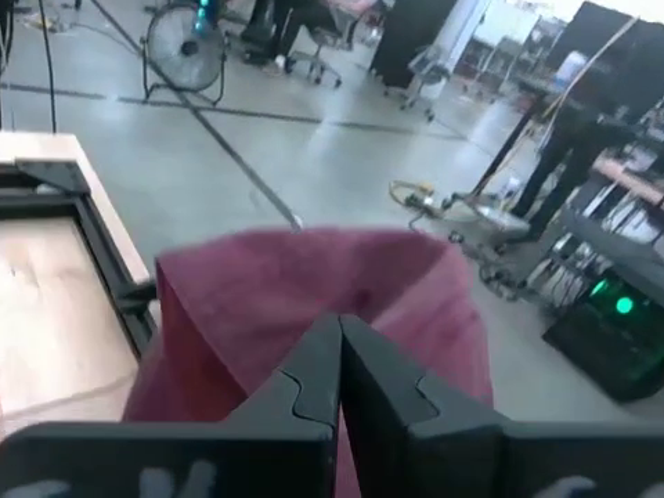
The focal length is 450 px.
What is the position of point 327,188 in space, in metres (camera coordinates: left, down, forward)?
(0.038, -0.388, 2.912)

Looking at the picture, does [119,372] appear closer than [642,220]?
Yes

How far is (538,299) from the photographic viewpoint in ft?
9.224

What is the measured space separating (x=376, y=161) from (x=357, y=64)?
7.357 ft

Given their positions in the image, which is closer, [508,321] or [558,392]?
[558,392]

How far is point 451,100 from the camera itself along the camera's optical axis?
497.1 centimetres

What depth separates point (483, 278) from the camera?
9.074ft

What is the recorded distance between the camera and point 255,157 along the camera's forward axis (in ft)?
9.405

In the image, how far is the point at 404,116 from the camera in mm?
4981

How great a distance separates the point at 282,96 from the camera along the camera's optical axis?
4.076 m

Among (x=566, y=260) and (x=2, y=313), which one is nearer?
(x=2, y=313)

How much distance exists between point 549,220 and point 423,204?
2.658 ft

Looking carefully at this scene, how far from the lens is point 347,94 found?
191.86 inches

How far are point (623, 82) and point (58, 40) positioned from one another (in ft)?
12.006

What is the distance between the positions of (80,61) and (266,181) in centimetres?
163.5

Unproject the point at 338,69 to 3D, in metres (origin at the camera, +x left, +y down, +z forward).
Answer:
(-0.061, -2.088, 5.258)

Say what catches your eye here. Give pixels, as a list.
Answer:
- raised maroon cloth (307, 284)

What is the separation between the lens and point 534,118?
301.4 cm
